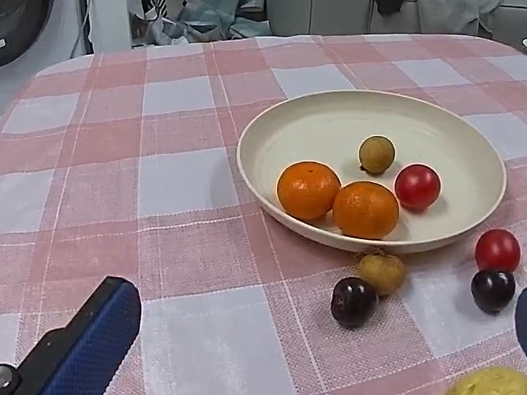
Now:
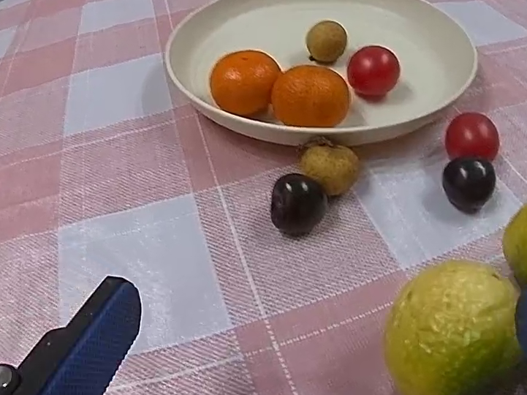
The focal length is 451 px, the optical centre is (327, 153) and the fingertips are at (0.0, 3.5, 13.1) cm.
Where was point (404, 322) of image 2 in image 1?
out of view
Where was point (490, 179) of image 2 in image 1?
[511, 287]
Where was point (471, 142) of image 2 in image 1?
[497, 256]
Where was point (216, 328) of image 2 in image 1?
out of view
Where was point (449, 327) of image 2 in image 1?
out of view
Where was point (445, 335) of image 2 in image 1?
out of view
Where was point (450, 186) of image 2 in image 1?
[477, 291]
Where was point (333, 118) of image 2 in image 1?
[384, 230]
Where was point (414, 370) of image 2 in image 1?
out of view
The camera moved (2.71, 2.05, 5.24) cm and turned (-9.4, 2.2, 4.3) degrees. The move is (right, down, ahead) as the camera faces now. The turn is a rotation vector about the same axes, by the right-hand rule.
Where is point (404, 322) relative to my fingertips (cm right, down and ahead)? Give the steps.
Same point in image 1: out of view, so can't triangulate
Estimated depth ≈ 14.3 cm
Right of the camera ≈ 2.6 cm
Down from the camera ≈ 5.7 cm
From the fingertips = (right, down, depth) - fingertips = (2.6, 5.7, 14.3) - (0.0, 3.5, 13.1) = (2.6, 2.2, 1.2) cm
If I closed now, would that point be between the fingertips? no
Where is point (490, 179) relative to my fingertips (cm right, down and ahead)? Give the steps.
Same point in image 1: (511, 287)
Lens distortion: too large to triangulate
Estimated depth ≈ 23.9 cm
Right of the camera ≈ 9.1 cm
Down from the camera ≈ 1.5 cm
From the fingertips = (right, down, depth) - fingertips = (9.1, 1.5, 23.9) - (0.0, 3.5, 13.1) = (9.1, -2.0, 10.8) cm
If I closed now, would that point be between the fingertips? no
